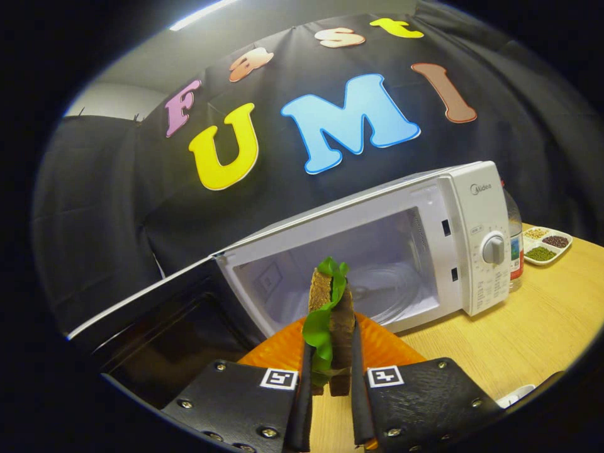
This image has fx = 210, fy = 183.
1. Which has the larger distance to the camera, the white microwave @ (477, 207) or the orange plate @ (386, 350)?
the white microwave
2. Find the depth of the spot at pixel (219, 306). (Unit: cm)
23.7cm
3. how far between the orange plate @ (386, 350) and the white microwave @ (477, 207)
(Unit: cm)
19.3cm
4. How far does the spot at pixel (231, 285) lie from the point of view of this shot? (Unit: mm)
269mm
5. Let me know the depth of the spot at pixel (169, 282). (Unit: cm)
17.8cm
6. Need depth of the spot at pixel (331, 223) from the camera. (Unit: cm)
22.7cm
